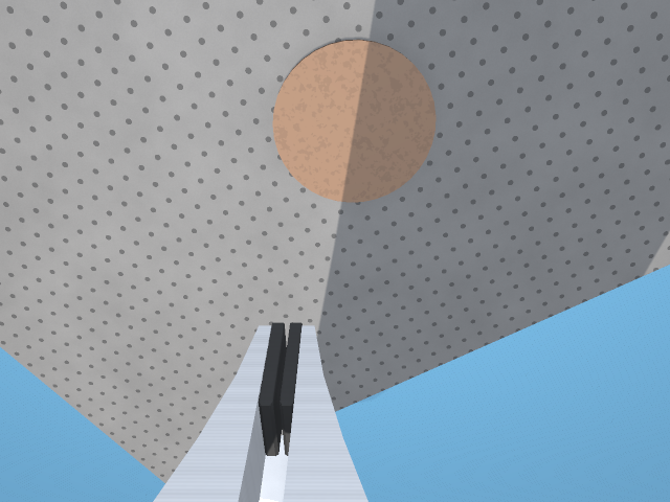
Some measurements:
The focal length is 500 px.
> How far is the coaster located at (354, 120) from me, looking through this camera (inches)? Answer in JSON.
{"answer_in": 12.6}
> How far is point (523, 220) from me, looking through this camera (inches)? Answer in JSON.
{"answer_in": 14.2}
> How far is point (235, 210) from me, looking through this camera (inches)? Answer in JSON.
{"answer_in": 13.9}
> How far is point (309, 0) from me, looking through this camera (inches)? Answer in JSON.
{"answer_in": 11.4}
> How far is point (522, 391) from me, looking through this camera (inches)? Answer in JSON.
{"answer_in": 58.9}
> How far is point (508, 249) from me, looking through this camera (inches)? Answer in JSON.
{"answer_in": 14.7}
